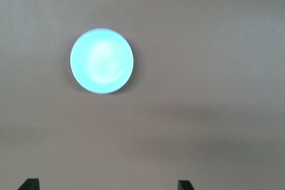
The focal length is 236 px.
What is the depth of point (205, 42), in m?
0.48
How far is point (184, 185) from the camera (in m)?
0.14
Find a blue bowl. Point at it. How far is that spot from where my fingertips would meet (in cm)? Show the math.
Where the fingertips would meet: pixel (111, 185), depth ≈ 16.4 cm
Blue bowl: pixel (102, 60), depth ≈ 47.7 cm
Ahead = object depth − fingertip depth = 47.7 − 16.4 = 31.3 cm
Right of the fingertips ≈ -3.9 cm
Down from the fingertips ≈ -13.9 cm
Straight-line distance = √(ahead² + right² + down²) = √(31.3² + (-3.9)² + (-13.9)²) = 34.5 cm
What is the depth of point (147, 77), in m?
0.49
